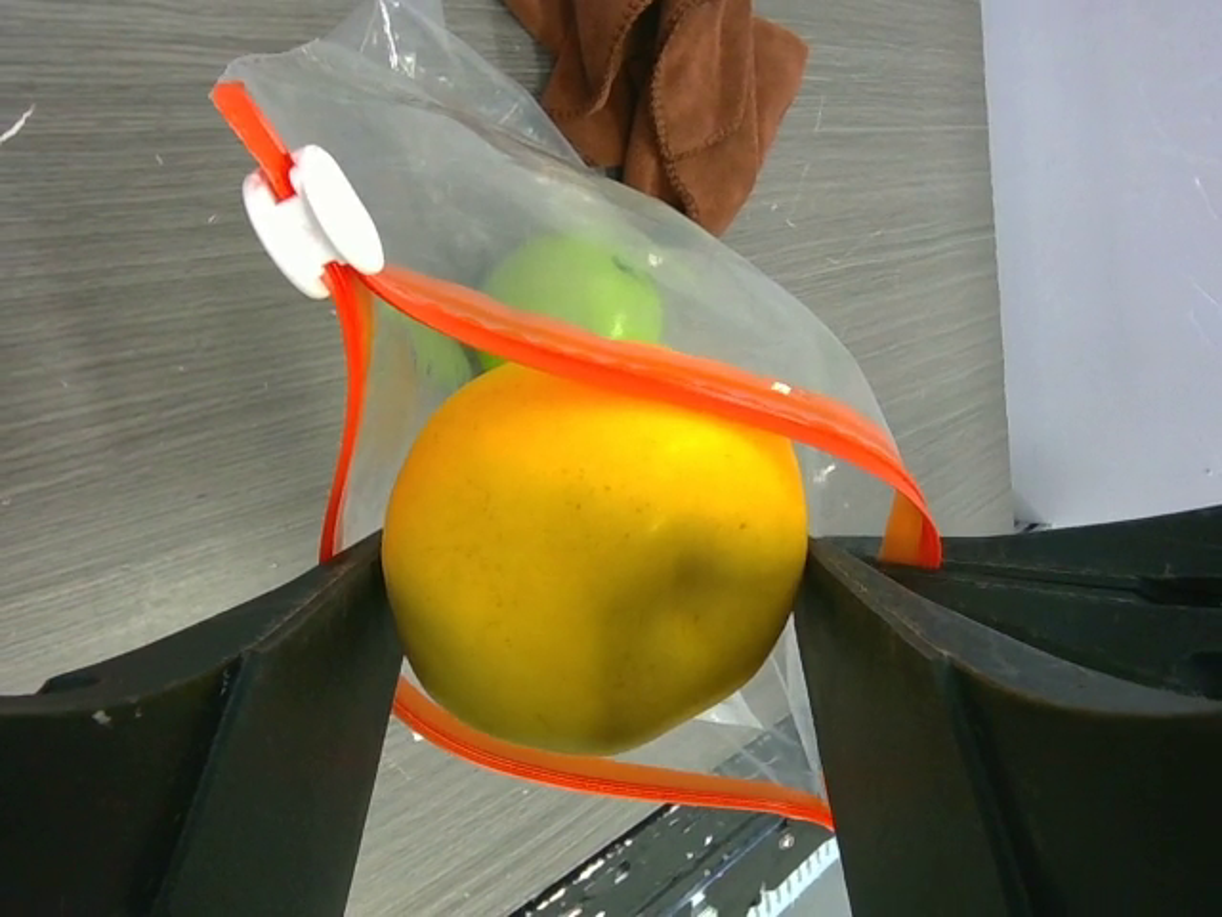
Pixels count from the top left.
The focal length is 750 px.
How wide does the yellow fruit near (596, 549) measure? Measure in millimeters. 70 mm.
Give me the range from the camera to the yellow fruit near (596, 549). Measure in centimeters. 11.6 cm.
